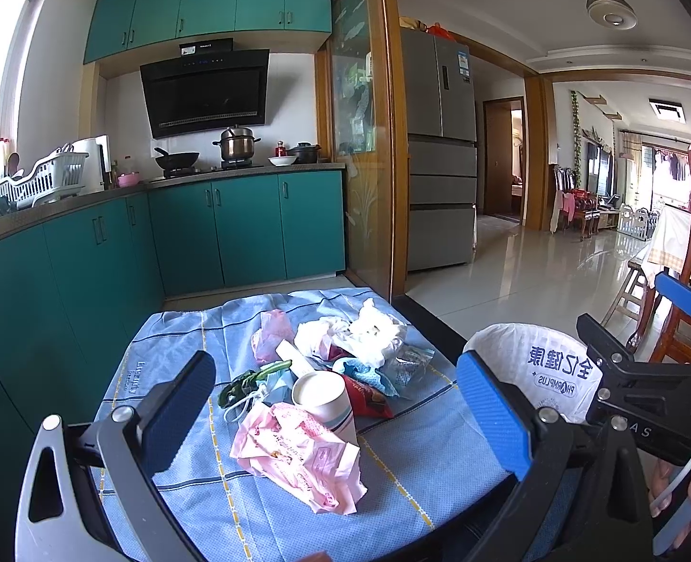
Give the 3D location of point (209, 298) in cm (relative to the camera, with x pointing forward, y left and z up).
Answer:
(174.1, 87.4, -12.0)

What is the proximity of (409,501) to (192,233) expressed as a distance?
70.82 inches

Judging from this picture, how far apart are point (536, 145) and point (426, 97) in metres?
2.832

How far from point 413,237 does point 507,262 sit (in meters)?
1.075

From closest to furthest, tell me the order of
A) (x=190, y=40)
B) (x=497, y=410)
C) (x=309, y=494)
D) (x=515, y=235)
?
(x=497, y=410) → (x=309, y=494) → (x=190, y=40) → (x=515, y=235)

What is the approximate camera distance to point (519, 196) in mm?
4372

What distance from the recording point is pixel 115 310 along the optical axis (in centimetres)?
91.6

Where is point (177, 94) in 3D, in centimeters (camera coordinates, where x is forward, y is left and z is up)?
(147.1, 115.6, 127.9)

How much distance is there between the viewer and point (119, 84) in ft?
4.530

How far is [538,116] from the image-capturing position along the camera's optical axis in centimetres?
306.3

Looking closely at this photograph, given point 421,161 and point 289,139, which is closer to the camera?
point 421,161

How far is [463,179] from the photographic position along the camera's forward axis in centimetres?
198.2

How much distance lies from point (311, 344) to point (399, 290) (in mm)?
1433

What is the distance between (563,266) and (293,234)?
2481 millimetres

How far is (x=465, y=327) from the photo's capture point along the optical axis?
1.434m

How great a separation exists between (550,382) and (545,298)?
5.132 ft

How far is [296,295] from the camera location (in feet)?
2.195

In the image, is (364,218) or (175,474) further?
(364,218)

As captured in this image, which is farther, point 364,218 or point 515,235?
point 515,235

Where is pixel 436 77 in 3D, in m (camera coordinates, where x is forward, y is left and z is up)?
(1.632, -0.655, 1.423)

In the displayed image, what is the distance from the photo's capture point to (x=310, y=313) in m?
0.582

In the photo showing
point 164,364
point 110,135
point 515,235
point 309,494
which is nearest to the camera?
point 309,494

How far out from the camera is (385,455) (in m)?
0.272
